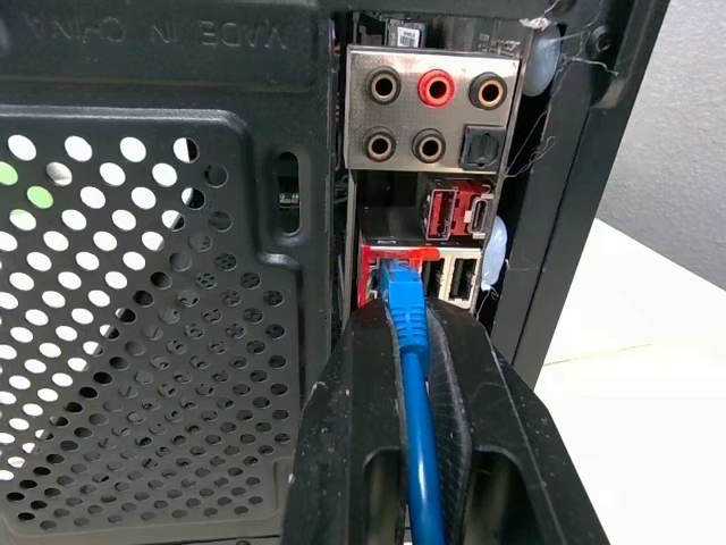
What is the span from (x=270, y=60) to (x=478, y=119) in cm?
4.9

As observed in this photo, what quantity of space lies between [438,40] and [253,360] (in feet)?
0.315

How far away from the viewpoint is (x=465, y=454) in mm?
60

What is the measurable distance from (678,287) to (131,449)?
432 millimetres

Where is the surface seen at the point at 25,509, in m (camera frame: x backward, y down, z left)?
(-0.150, 0.080, 0.111)

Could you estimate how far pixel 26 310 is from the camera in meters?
0.114

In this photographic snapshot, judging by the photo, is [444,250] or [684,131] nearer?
[444,250]

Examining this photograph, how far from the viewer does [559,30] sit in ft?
0.312

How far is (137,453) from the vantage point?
145 millimetres

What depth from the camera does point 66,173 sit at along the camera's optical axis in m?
0.098

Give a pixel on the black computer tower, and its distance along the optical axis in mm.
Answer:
(148,226), 106 mm

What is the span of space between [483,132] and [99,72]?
8.3cm

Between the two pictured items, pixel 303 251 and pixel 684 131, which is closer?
pixel 303 251

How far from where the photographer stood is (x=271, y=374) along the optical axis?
0.436 feet

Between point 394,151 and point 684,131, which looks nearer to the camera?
point 394,151

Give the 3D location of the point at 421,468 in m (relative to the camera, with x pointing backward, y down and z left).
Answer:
(-0.067, 0.030, -0.010)

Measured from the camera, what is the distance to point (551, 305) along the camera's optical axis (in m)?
0.136

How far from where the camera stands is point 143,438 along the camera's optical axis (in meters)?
0.143
